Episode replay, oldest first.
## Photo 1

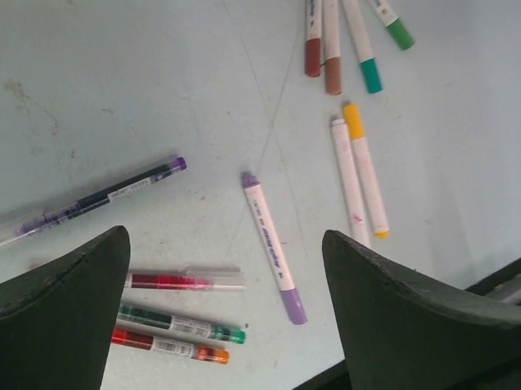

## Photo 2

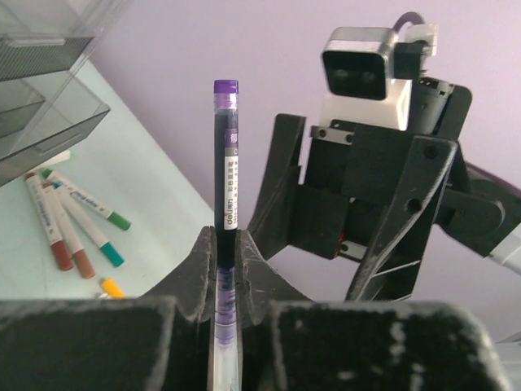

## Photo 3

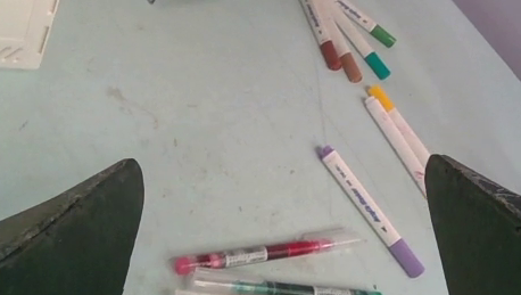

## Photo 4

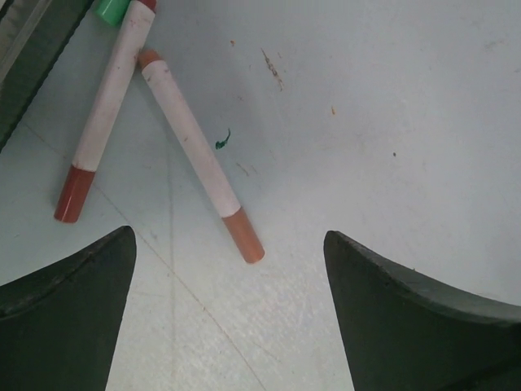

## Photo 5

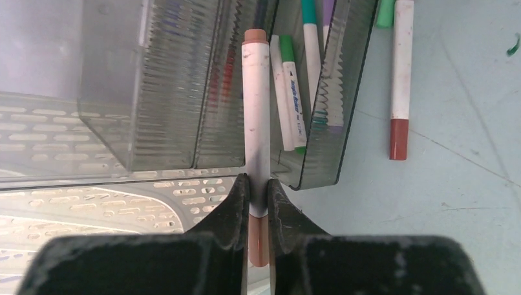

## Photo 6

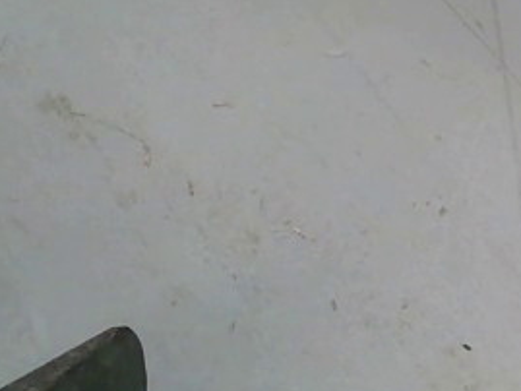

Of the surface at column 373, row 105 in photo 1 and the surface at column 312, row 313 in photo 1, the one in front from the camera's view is the surface at column 312, row 313 in photo 1.
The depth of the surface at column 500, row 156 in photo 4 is 22cm.
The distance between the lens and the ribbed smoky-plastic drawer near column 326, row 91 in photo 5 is 20cm.
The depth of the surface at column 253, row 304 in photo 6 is 27cm.
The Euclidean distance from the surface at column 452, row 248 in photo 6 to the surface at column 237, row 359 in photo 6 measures 9cm.
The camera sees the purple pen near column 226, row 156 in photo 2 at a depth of 13cm.
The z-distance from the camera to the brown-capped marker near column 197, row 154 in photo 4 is 18cm.
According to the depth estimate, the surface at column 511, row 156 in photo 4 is 22cm from the camera.
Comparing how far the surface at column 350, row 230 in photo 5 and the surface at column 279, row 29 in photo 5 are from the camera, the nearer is the surface at column 350, row 230 in photo 5.
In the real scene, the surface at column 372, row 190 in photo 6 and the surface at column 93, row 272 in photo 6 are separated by 10cm, point to point.
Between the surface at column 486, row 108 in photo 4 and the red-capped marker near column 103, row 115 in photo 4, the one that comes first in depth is the red-capped marker near column 103, row 115 in photo 4.
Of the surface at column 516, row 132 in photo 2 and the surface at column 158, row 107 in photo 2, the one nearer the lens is the surface at column 516, row 132 in photo 2.
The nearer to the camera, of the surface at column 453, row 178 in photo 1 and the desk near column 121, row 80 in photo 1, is the desk near column 121, row 80 in photo 1.
